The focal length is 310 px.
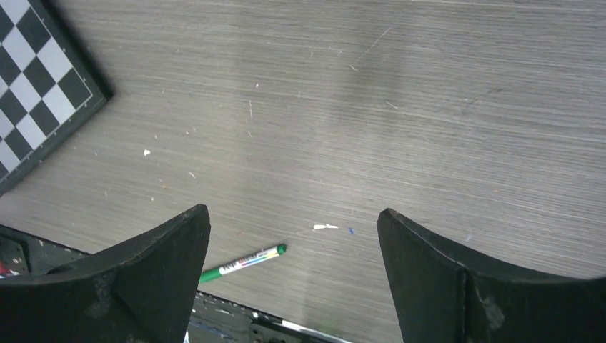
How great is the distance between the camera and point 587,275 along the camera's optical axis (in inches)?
11.07

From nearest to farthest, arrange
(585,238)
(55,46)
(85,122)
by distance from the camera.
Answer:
(585,238), (55,46), (85,122)

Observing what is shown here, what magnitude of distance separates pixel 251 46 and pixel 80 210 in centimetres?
36.0

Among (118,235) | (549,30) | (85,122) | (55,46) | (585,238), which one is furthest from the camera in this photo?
(118,235)

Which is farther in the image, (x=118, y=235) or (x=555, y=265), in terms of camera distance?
(x=118, y=235)

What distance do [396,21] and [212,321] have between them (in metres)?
0.444

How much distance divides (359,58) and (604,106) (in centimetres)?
19.2

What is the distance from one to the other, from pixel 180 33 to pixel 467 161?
0.304 meters

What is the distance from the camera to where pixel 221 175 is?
1.171 feet

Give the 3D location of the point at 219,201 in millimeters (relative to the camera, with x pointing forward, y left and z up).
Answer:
(371, 96, -32)

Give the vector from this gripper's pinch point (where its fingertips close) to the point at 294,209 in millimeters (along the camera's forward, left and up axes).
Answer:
(196, 3, -20)

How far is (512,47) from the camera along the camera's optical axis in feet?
0.783

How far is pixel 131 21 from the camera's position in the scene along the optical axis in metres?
0.322

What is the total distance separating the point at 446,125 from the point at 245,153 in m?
0.201

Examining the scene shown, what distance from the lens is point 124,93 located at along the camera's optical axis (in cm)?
35.6

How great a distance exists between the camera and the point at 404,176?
11.72 inches

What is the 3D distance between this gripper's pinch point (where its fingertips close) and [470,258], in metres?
0.082

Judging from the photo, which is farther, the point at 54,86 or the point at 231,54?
the point at 54,86

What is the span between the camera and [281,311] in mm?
404

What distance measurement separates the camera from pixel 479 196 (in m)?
0.285

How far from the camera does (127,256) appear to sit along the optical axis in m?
0.085

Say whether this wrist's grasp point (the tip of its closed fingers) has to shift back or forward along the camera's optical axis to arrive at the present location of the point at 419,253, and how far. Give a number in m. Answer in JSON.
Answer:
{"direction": "back", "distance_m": 0.050}

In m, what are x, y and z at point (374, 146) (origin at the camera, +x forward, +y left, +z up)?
(0.296, -0.072, 0.028)

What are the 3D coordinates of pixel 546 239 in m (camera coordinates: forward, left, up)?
(0.280, -0.227, -0.058)

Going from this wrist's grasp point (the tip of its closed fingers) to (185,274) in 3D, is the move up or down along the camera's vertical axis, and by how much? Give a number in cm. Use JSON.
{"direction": "down", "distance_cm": 2.0}

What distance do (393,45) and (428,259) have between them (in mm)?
221

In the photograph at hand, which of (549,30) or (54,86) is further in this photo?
(54,86)
